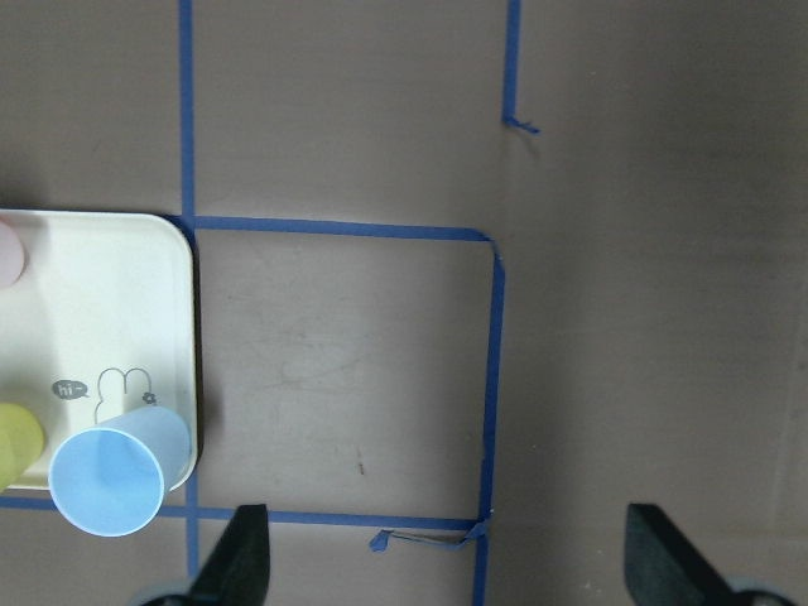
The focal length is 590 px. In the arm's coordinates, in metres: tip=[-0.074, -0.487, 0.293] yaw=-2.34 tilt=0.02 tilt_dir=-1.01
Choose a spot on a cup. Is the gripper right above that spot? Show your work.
Cup: pixel (114, 474)
Spot straight below the gripper: (424, 341)
Offset right in the picture ~ -0.238 m
Offset up in the picture ~ -0.094 m
Picture right, in the arm's axes = (cos(yaw), sin(yaw)) = (cos(-2.34), sin(-2.34)) = (-0.696, -0.718)
Picture up, in the arm's axes = (-sin(yaw), cos(yaw)) = (0.718, -0.696)
Move = offset right * picture right + offset up * picture up = -0.238 * (-0.696, -0.718) + (-0.094) * (0.718, -0.696) = (0.098, 0.236) m
New position = tip + move = (-0.074, -0.487) + (0.098, 0.236) = (0.024, -0.251) m
Distance to move = sqrt(0.098**2 + 0.236**2) = 0.256 m
Lined up (within 0.02 m)? 0.256 >= 0.02, so no
